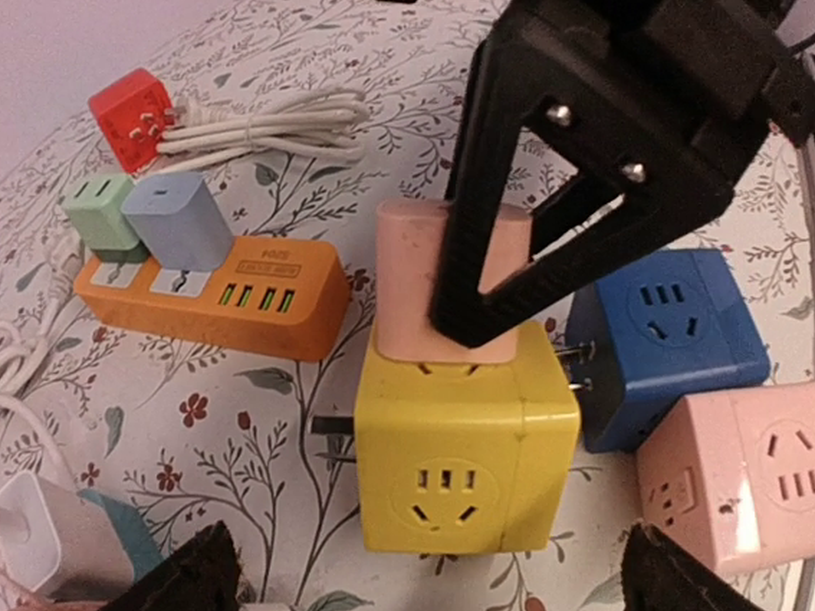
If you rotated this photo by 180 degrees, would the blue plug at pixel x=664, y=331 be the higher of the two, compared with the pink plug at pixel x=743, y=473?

no

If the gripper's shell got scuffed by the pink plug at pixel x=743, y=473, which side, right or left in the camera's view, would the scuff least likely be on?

left

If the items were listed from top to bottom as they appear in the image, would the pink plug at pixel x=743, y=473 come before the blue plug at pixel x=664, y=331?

no

